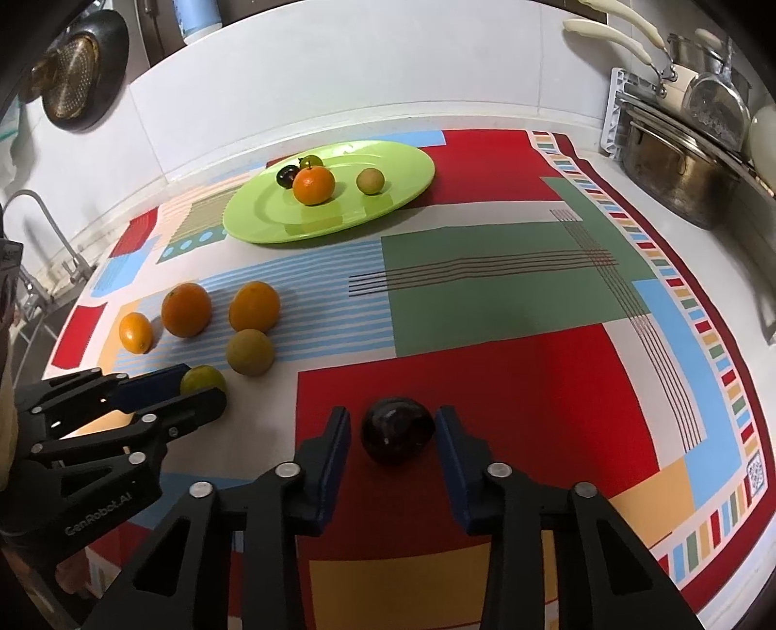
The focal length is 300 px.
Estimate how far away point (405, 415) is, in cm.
11.3
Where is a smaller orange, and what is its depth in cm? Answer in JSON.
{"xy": [314, 184], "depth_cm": 23.6}
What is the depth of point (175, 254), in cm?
25.9
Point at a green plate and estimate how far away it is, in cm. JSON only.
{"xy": [262, 213], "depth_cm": 25.8}
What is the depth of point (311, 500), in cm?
6.9
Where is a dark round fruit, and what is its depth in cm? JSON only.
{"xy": [397, 427], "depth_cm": 11.0}
